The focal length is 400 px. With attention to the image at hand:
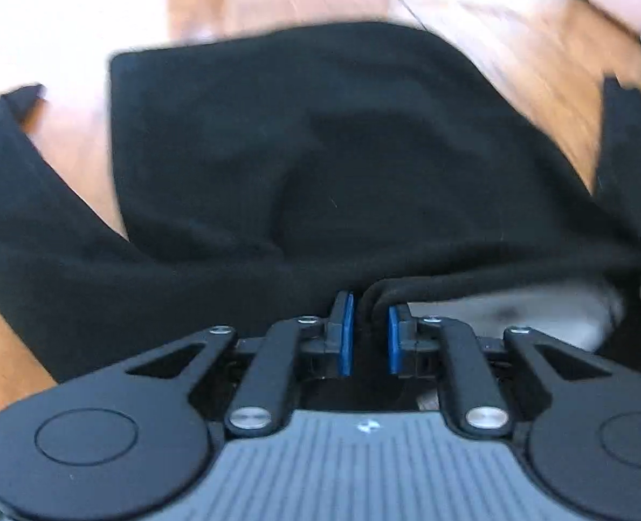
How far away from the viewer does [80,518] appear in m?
0.043

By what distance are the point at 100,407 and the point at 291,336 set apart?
0.051 meters

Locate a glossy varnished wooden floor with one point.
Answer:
(523, 53)

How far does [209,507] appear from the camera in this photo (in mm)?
50

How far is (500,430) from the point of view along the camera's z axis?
6.0 centimetres

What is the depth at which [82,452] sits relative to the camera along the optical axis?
0.055 meters

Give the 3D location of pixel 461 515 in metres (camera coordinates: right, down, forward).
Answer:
(0.018, 0.036, 0.046)

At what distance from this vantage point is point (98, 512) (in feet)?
0.146

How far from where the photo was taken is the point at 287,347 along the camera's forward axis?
96mm

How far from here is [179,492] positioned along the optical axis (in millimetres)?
51

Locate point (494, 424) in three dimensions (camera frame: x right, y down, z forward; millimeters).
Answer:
(29, 29, 62)

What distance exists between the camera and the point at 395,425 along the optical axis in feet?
0.217

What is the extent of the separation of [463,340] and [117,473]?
0.268 ft

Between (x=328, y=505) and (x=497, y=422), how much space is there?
0.107 feet
